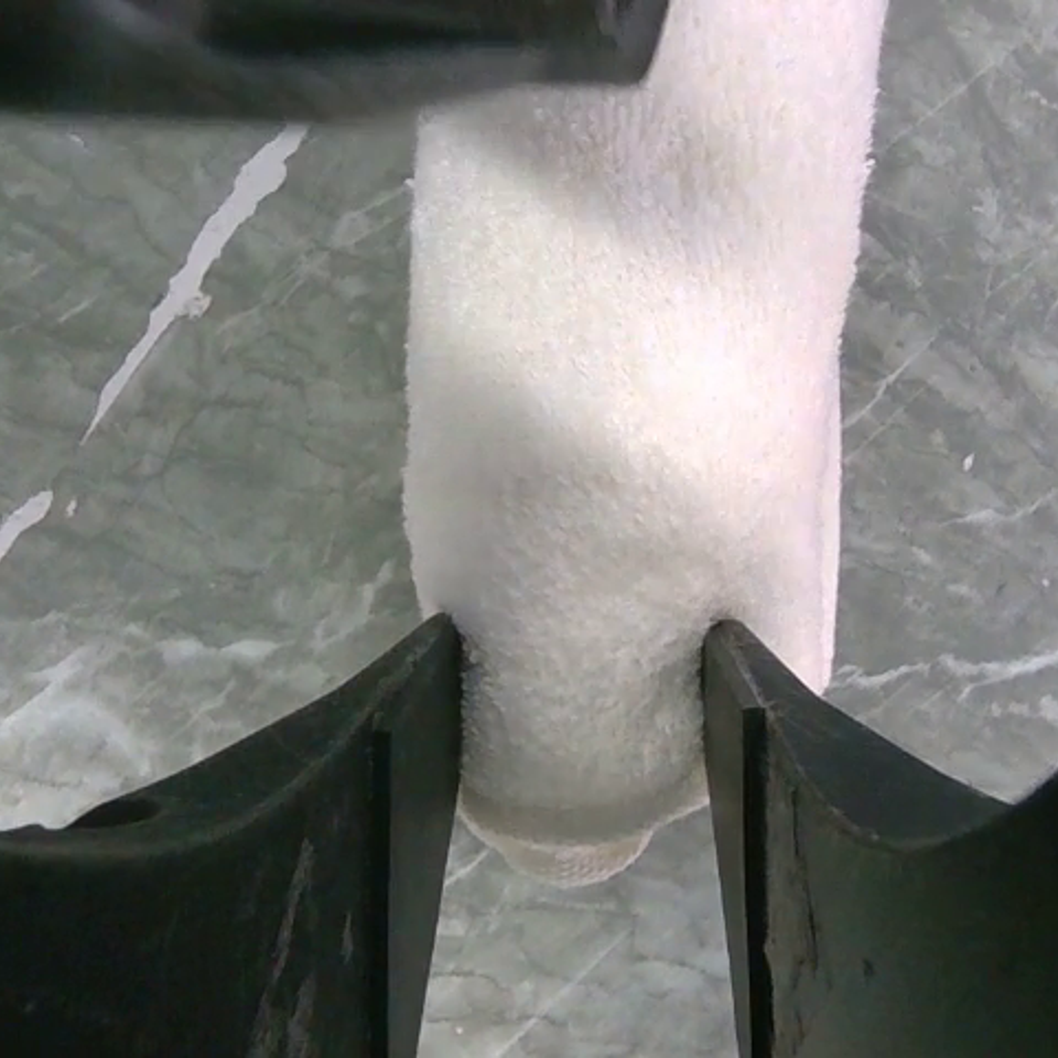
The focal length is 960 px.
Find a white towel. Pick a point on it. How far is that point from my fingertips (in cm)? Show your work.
Where the fingertips would meet: at (584, 645), depth: about 14.9 cm
White towel: at (633, 265), depth: about 12.3 cm
Ahead = object depth - fingertip depth = 12.3 - 14.9 = -2.6 cm
Right of the fingertips: about 0.7 cm
Down from the fingertips: about -5.2 cm
Total distance = sqrt(ahead^2 + right^2 + down^2) = sqrt((-2.6)^2 + 0.7^2 + (-5.2)^2) = 5.9 cm
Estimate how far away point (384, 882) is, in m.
0.091
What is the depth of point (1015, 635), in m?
0.215
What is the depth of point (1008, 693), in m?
0.216
